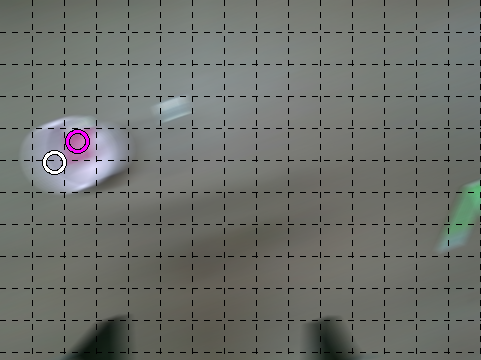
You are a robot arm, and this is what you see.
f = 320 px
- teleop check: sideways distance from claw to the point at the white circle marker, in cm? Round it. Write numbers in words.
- Left by twenty-five centimetres
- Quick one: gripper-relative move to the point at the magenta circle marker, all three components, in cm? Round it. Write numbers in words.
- Left by twenty centimetres; up by twelve centimetres; forward by twenty-six centimetres
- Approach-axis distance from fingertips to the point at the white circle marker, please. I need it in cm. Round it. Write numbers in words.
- Twenty-nine centimetres
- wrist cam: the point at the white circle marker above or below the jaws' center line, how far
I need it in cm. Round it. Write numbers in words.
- Up by nine centimetres
